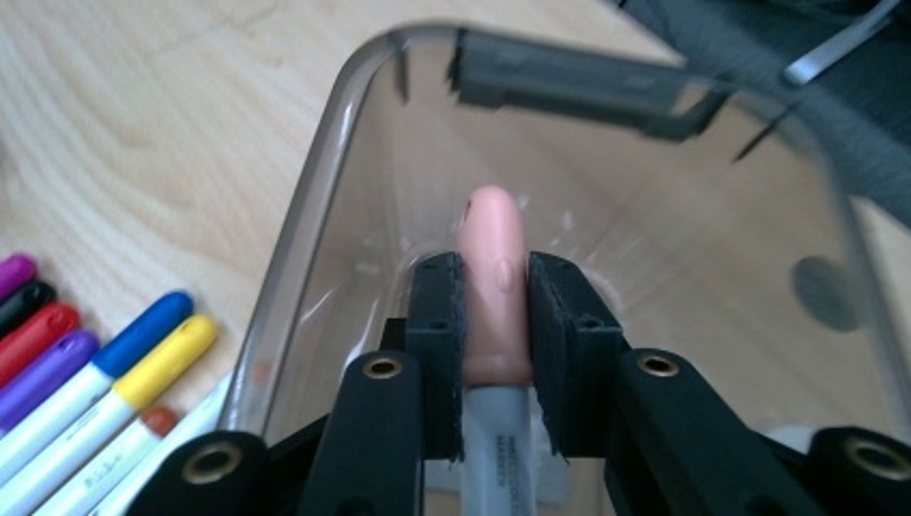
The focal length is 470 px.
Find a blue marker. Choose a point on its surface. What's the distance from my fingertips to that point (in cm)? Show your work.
Where the fingertips would meet: at (491, 285), depth ≈ 11.2 cm
Blue marker: at (48, 420), depth ≈ 19.4 cm
Ahead = object depth - fingertip depth = 19.4 - 11.2 = 8.2 cm
Right of the fingertips ≈ -17.9 cm
Down from the fingertips ≈ 6.1 cm
Straight-line distance = √(ahead² + right² + down²) = √(8.2² + (-17.9)² + 6.1²) = 20.6 cm
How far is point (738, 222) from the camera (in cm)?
18.5
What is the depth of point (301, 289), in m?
0.112
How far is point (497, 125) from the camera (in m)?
0.185
